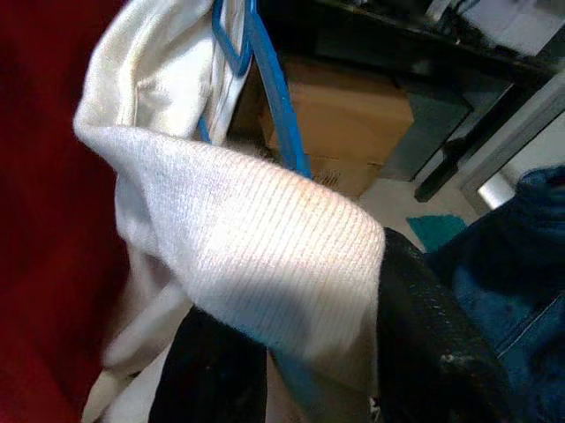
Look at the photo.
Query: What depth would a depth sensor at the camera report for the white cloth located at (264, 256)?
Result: Estimated at 5.7 cm.
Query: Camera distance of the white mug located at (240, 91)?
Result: I don't see the white mug anywhere in the frame.
